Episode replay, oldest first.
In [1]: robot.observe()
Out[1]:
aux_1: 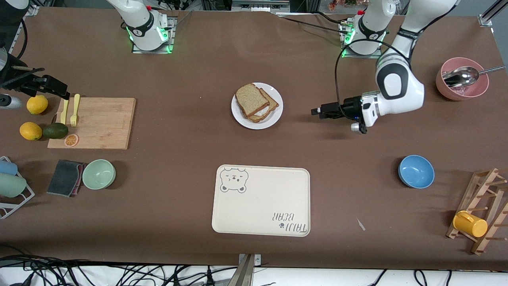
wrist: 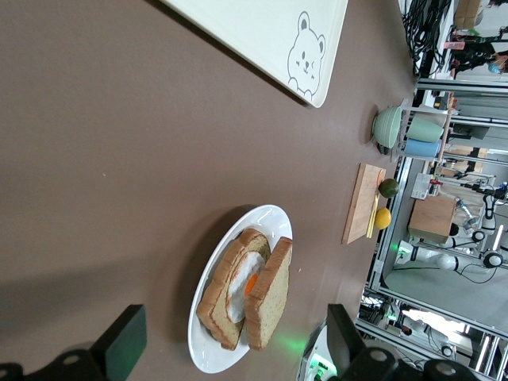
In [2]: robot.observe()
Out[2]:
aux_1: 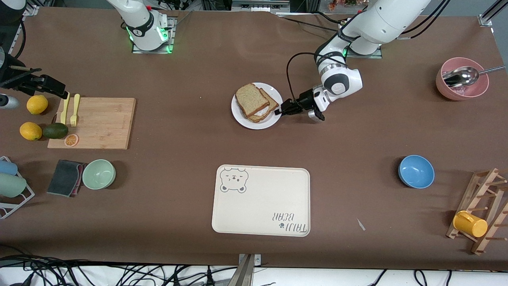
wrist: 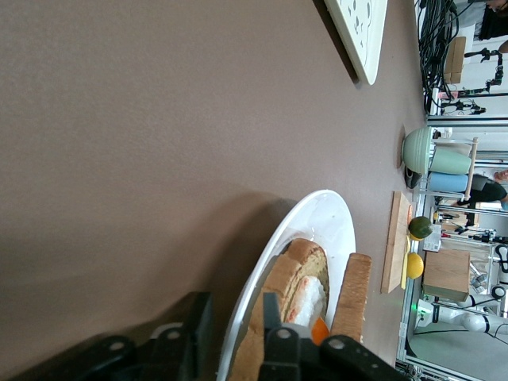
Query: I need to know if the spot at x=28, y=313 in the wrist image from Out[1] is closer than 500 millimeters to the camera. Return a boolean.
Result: true
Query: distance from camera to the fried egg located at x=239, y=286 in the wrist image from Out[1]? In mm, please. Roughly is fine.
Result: about 370 millimeters
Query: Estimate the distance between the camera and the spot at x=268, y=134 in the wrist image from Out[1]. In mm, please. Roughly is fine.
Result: about 413 millimeters
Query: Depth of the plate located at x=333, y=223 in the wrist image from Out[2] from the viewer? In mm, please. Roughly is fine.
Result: about 258 millimeters
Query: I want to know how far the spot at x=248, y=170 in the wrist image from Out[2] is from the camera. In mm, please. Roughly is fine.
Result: about 189 millimeters
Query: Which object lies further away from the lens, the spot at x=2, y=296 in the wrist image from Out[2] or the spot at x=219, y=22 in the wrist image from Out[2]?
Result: the spot at x=219, y=22 in the wrist image from Out[2]
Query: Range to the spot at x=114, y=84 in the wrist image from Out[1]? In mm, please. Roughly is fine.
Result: about 220 millimeters
